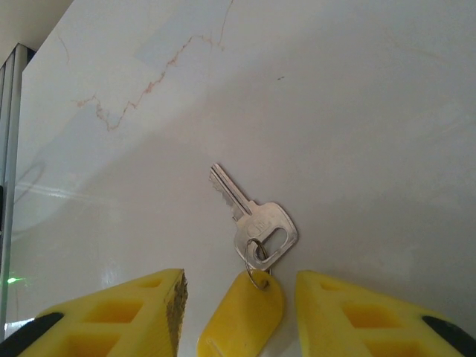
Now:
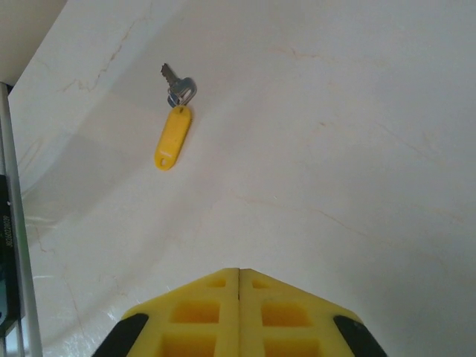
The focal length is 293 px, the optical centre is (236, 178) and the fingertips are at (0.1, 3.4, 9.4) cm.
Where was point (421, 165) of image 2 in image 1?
out of view
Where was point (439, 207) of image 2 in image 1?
out of view
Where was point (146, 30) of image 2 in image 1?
[209, 66]
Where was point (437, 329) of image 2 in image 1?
out of view
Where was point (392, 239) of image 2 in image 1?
out of view
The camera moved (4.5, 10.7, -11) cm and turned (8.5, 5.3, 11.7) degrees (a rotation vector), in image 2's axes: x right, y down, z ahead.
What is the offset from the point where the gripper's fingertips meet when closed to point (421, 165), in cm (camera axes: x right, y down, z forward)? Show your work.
Same point in image 1: out of view, so can't triangulate
Depth by eye ≈ 12.4 cm
Right of the camera = (x - centre x) × depth / focal length = (421 - 236) × 12.4 / 293 = 7.8 cm
Down from the camera = (y - centre y) × depth / focal length = (165 - 178) × 12.4 / 293 = -0.6 cm
Offset = (right, down, depth) - fingertips = (7.8, -0.6, 12.4) - (0.1, 3.4, 9.4) = (7.7, -4.0, 3.0) cm
Is that point where the fingertips would close? no
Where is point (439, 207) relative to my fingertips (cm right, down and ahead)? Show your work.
Same point in image 1: out of view, so can't triangulate
Depth by eye ≈ 11.7 cm
Right of the camera = (x - centre x) × depth / focal length = (439 - 236) × 11.7 / 293 = 8.1 cm
Down from the camera = (y - centre y) × depth / focal length = (207 - 178) × 11.7 / 293 = 1.2 cm
Offset = (right, down, depth) - fingertips = (8.1, 1.2, 11.7) - (0.1, 3.4, 9.4) = (8.0, -2.2, 2.3) cm
Is that point where the fingertips would close? no
